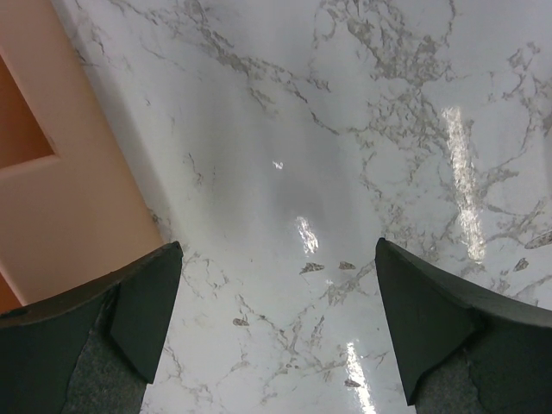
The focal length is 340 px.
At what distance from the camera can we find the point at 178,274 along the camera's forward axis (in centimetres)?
14.7

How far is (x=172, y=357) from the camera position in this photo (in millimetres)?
240

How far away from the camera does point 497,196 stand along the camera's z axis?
0.169m

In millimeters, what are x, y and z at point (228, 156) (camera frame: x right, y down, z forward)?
(-28, -28, 181)

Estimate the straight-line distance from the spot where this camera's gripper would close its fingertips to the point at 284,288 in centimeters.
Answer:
6.4

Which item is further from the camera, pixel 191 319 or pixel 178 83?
pixel 191 319

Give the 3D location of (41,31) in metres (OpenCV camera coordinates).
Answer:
(-0.110, -0.082, 0.154)

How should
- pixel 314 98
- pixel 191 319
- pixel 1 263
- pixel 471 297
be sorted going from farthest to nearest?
pixel 191 319
pixel 314 98
pixel 1 263
pixel 471 297

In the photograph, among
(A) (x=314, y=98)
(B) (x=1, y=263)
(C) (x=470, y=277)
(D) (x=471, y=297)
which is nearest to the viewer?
(D) (x=471, y=297)

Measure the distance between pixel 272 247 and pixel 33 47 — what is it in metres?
0.149

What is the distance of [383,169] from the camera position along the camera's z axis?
0.172m

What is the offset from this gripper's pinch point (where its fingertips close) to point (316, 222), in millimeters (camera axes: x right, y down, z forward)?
(21, -11, 38)

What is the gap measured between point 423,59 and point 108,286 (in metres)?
0.155

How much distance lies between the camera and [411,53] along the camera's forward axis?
152mm

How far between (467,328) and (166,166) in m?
0.162

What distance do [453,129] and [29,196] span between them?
18.5cm

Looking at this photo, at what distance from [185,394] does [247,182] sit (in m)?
0.177

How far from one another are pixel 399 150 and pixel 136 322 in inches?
5.42

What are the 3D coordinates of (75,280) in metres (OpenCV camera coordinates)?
(-0.085, 0.030, 0.139)

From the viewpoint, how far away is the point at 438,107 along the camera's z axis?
158mm

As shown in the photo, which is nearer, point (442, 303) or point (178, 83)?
point (442, 303)

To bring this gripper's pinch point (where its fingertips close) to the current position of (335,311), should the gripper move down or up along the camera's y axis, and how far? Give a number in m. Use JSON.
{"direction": "down", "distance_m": 0.045}

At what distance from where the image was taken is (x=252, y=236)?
196 millimetres

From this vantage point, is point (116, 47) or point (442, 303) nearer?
point (442, 303)

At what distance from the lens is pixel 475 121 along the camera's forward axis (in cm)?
15.8

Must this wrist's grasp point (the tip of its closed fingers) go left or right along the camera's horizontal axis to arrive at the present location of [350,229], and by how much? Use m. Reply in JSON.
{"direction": "right", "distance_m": 0.040}

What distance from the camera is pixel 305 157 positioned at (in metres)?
0.176
